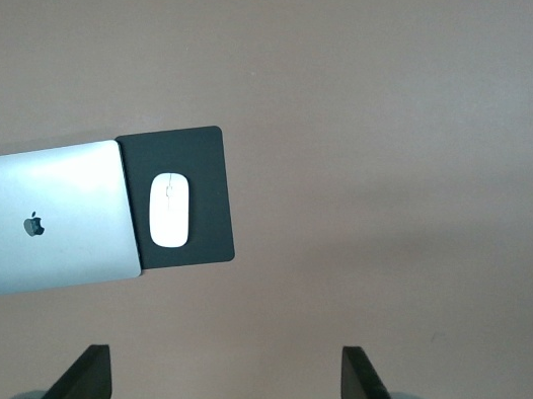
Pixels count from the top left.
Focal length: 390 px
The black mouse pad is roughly 14.9 cm across.
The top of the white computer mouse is 1.9 cm above the table.
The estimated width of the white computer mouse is 5.7 cm.
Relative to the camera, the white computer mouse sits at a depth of 58.0 cm.
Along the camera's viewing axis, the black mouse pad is 58.9 cm out.
